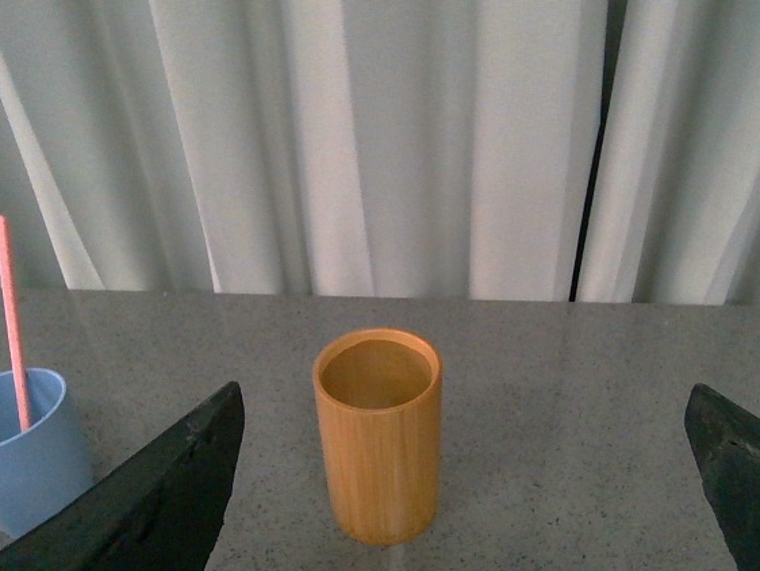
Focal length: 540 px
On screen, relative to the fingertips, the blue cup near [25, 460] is lower.
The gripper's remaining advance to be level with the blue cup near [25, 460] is 15.3 centimeters.
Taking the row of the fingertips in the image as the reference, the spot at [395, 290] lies above it.
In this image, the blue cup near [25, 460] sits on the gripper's left.
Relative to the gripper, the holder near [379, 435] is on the left.
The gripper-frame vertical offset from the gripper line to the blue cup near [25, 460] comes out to 19.5 centimeters down.
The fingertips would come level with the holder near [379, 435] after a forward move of 14.5 centimeters.
